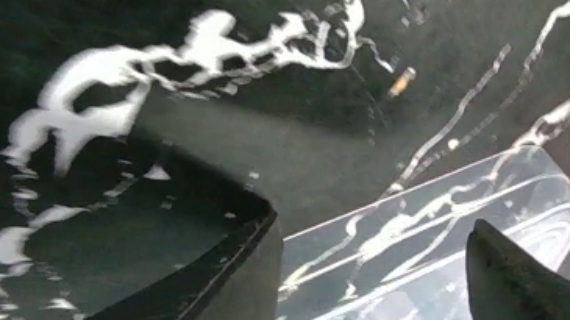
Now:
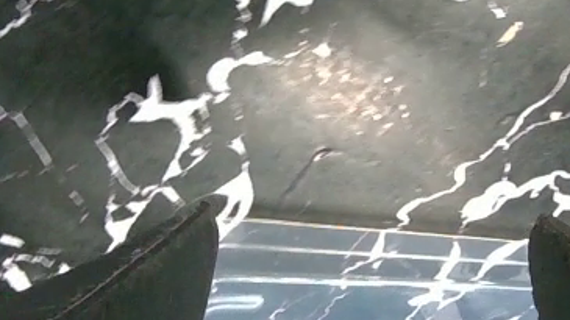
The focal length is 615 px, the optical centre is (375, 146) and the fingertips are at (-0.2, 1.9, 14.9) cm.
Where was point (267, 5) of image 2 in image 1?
[60, 149]
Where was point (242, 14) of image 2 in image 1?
[23, 170]
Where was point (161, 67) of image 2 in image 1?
out of view
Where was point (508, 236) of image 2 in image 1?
[405, 258]
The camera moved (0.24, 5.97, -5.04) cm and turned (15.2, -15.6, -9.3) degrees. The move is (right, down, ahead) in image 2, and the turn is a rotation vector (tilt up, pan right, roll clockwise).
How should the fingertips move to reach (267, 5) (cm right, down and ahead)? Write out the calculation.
In image 1: (60, 149)
Lens distortion: small
Corrected for the turn = (60, 149) rotated by (-15.2, 15.6, 9.3) degrees = (235, 273)
Parallax in y = 273 − 5 = 268 px
Pixels from centre = 273 − 146 = 127 px
Depth = (focal length × move down − pixels from centre × move ahead) ÷ parallax = (615 × 5.97 − 127 × (-5.04)) ÷ 268 = (3671.55 − (-640.08)) ÷ 268 = 4311.63 ÷ 268 = 16.1 cm
Right of the camera = (x − centre x) × depth ÷ focal length = (267 − 375) × 16.1 ÷ 615 = -2.8 cm
Down from the camera = (y − centre y) × depth ÷ focal length = (5 − 146) × 16.1 ÷ 615 = -3.7 cm
Offset = (right, down, depth) − fingertips = (-2.8, -3.7, 16.1) − (-0.2, 1.9, 14.9) = (-2.6, -5.6, 1.2) cm
Between the fingers? no
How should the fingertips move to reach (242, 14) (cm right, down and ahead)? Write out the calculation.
In image 1: (23, 170)
Lens distortion: small
Corrected for the turn = (23, 170) rotated by (-15.2, 15.6, 9.3) degrees = (200, 286)
Parallax in y = 286 − 14 = 272 px
Pixels from centre = 286 − 146 = 140 px
Depth = (focal length × move down − pixels from centre × move ahead) ÷ parallax = (615 × 5.97 − 140 × (-5.04)) ÷ 272 = (3671.55 − (-705.6)) ÷ 272 = 4377.15 ÷ 272 = 16.1 cm
Right of the camera = (x − centre x) × depth ÷ focal length = (242 − 375) × 16.1 ÷ 615 = -3.5 cm
Down from the camera = (y − centre y) × depth ÷ focal length = (14 − 146) × 16.1 ÷ 615 = -3.5 cm
Offset = (right, down, depth) − fingertips = (-3.5, -3.5, 16.1) − (-0.2, 1.9, 14.9) = (-3.3, -5.4, 1.2) cm
Between the fingers? no
